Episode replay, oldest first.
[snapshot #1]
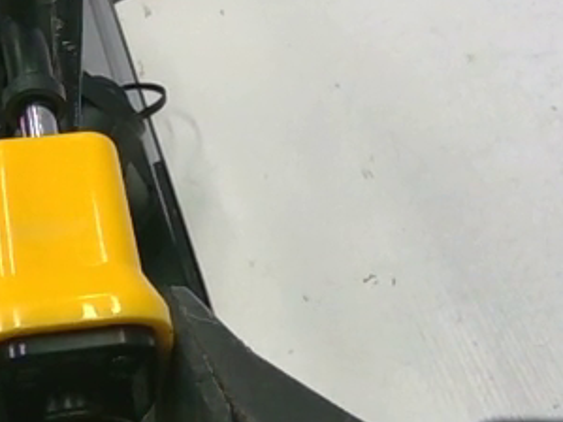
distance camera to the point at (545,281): 56.1 cm
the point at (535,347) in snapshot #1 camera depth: 54.2 cm
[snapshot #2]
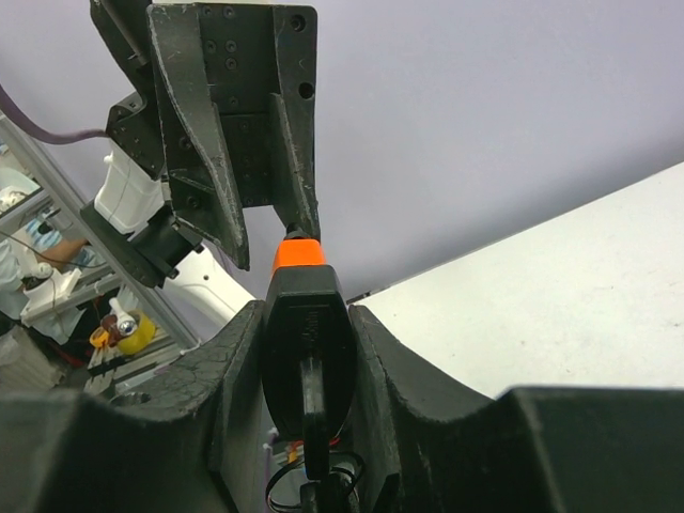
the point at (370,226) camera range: 84.3 cm
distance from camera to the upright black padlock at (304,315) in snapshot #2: 11.6 cm
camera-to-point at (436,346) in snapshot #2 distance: 71.9 cm
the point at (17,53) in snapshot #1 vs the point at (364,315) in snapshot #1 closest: the point at (17,53) in snapshot #1
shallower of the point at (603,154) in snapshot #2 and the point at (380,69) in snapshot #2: the point at (380,69) in snapshot #2
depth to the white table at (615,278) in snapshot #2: 69.6 cm
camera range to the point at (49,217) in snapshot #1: 11.3 cm
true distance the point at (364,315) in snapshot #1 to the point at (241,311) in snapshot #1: 8.4 cm
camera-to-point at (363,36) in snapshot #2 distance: 66.4 cm
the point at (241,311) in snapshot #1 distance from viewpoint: 59.2 cm
